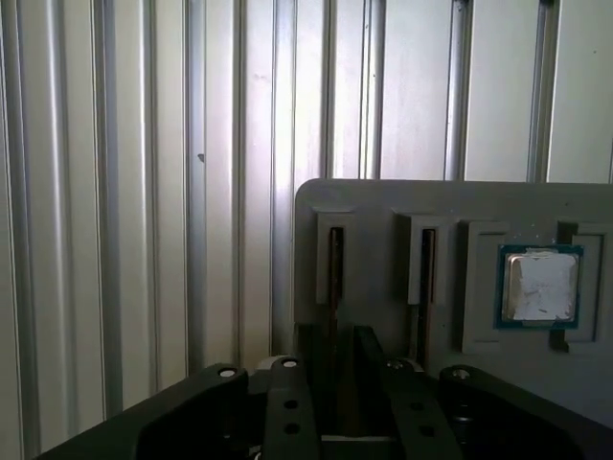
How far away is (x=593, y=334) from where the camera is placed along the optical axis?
0.543ft

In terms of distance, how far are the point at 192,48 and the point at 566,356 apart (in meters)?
0.22

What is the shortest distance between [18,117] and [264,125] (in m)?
0.11

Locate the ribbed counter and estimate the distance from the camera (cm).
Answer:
(145,192), 17.2 cm

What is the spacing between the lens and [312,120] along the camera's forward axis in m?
0.17

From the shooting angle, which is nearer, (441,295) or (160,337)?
(441,295)

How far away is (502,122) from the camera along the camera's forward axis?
172mm

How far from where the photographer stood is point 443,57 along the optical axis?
0.554ft

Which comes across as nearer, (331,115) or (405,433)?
(405,433)

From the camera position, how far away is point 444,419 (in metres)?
0.09

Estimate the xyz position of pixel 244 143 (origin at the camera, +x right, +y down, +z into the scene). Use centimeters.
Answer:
(-2.8, -4.1, 17.1)

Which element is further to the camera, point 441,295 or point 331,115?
point 331,115

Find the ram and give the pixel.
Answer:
(336, 264)

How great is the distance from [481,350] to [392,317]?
41 millimetres

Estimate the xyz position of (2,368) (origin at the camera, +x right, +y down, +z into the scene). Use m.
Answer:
(-0.145, 0.064, 0.178)

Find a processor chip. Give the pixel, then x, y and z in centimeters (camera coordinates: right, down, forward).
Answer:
[538, 285], at (9.8, 2.1, 15.9)

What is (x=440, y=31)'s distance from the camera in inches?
6.60

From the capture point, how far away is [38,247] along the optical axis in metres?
0.17

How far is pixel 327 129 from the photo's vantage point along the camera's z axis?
0.17 metres

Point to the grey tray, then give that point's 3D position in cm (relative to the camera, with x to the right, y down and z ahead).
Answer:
(383, 206), at (3.3, -1.2, 16.4)

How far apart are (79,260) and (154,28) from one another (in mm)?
110
